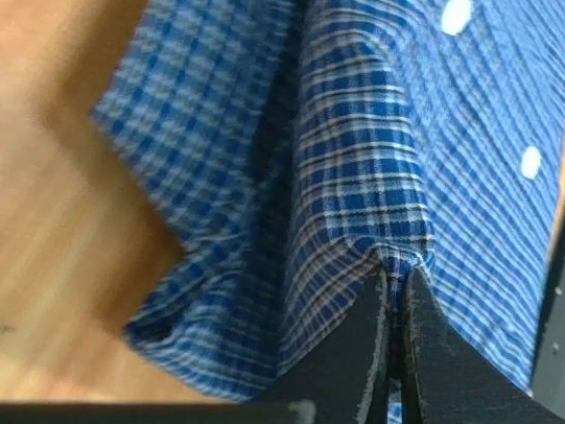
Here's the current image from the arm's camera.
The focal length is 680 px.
Which has more distance from the camera: the point at column 165, row 14 or the point at column 385, row 292? -> point at column 165, row 14
i need the depth for the point at column 150, row 269
I need it in m. -> 0.203
Guess how far the point at column 231, row 127 is from the lens. I need it in m. -> 0.199
How far does the point at column 160, row 65 lie from the point of view of this shot (m)? -> 0.184
What distance is the point at column 192, row 108 from the camera at (m)? -> 0.191
